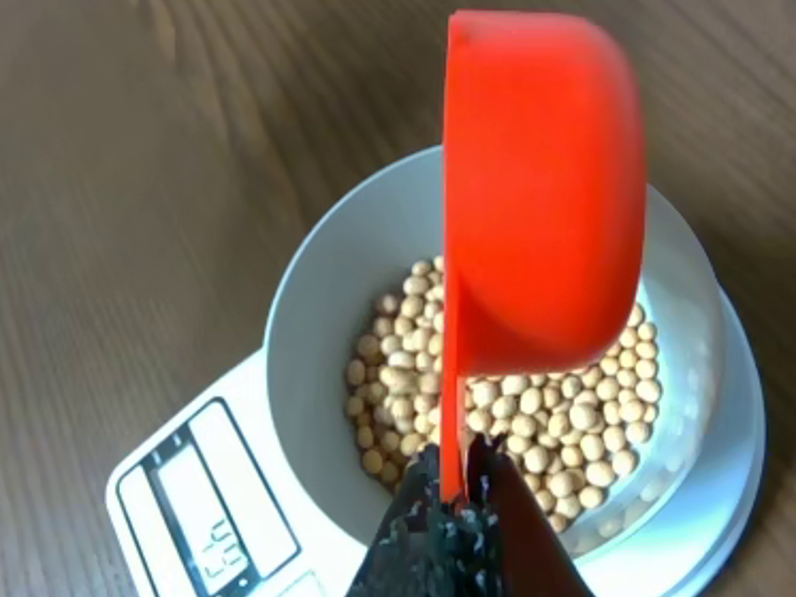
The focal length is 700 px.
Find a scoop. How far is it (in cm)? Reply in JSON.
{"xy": [545, 169], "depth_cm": 9.5}
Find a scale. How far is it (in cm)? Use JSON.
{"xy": [242, 559], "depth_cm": 23.4}
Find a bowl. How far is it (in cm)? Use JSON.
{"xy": [378, 231], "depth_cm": 21.6}
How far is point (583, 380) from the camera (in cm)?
20.6
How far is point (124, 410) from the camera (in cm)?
29.4
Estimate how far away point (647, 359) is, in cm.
20.5
